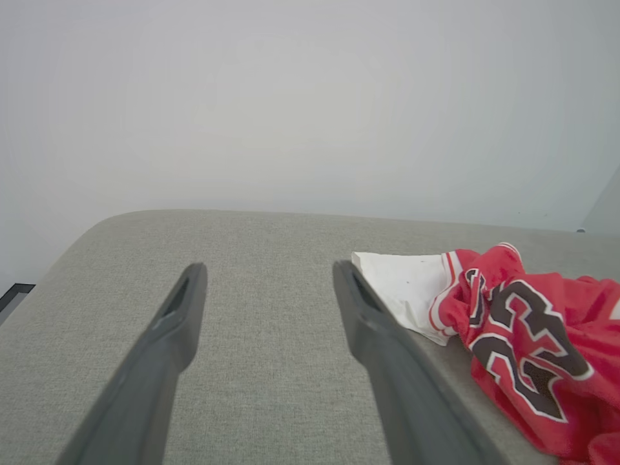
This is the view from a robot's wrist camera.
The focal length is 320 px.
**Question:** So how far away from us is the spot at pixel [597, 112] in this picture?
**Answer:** 65.1cm.

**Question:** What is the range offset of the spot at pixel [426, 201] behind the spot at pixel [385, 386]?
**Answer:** 62.7cm.

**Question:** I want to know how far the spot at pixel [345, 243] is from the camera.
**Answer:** 42.0cm.

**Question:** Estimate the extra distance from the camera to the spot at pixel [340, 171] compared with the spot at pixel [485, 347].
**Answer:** 38.6cm.

